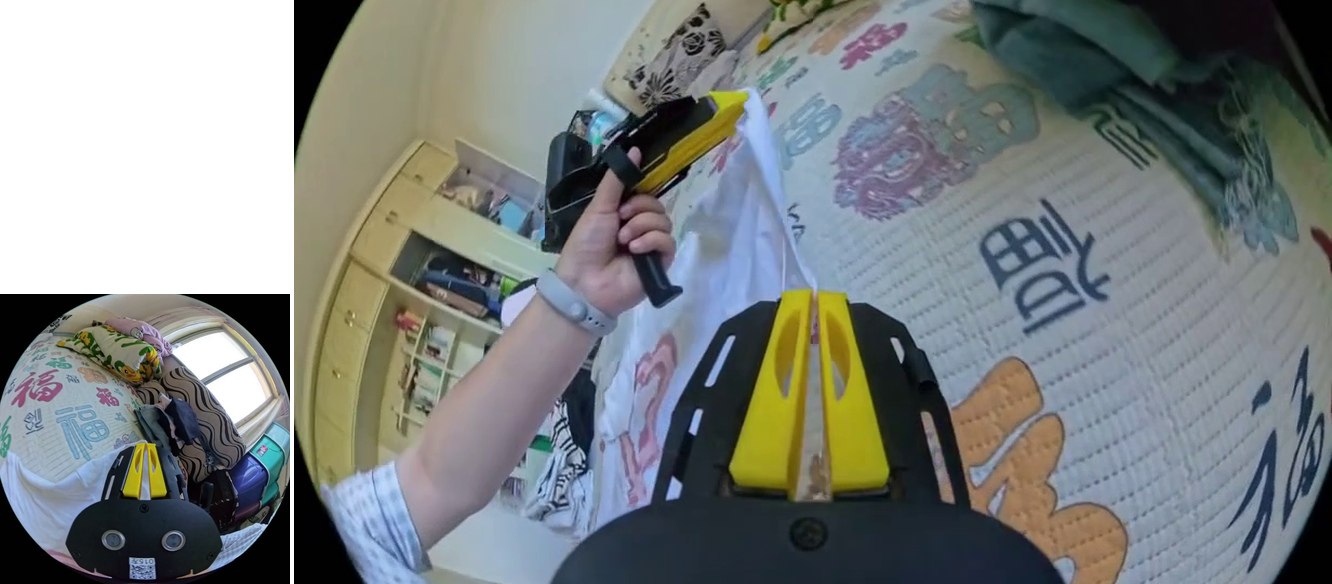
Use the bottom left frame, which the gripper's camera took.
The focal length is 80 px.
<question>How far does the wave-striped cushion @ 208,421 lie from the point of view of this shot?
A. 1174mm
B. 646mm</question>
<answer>B</answer>
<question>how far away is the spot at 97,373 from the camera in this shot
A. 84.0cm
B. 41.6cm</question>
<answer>B</answer>
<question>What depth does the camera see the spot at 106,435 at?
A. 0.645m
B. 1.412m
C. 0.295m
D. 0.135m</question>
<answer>C</answer>
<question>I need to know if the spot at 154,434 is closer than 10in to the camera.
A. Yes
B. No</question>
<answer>B</answer>
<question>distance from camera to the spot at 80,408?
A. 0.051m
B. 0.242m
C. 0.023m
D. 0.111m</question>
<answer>B</answer>
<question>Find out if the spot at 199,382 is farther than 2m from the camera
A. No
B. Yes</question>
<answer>A</answer>
